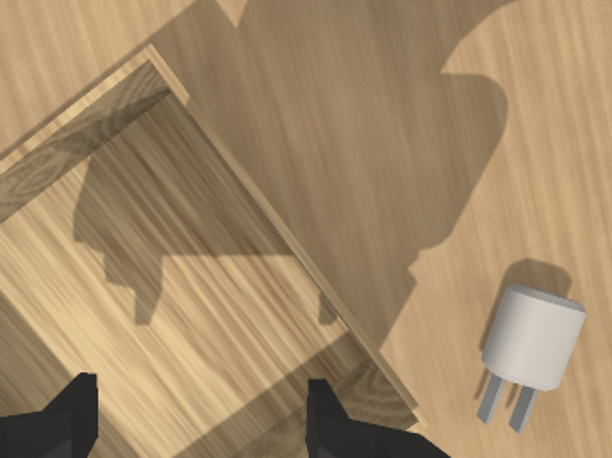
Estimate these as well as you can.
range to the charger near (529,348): 0.174 meters
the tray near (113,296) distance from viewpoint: 0.164 meters
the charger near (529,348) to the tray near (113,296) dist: 0.145 meters
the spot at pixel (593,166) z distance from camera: 0.191 meters
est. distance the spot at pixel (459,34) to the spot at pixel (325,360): 0.125 meters
